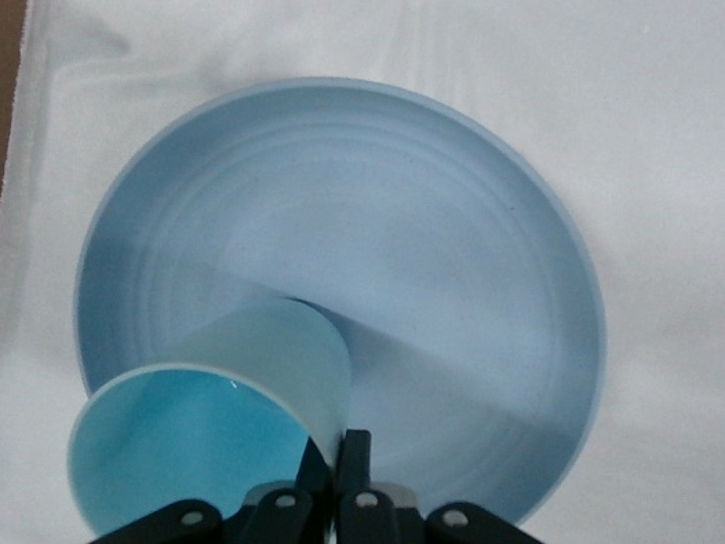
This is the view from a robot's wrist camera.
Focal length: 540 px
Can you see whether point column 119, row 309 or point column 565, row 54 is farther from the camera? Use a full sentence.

Comparing how far point column 119, row 309 and point column 565, row 54 are from the camera, the farther is point column 119, row 309.

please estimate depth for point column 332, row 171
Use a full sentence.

From where the picture was taken, point column 332, row 171 is about 19.5 cm away.

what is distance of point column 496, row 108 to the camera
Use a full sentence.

In this image, the depth of point column 496, row 108 is roughly 18.7 cm.

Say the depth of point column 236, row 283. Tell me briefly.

Point column 236, row 283 is at a depth of 21.2 cm.

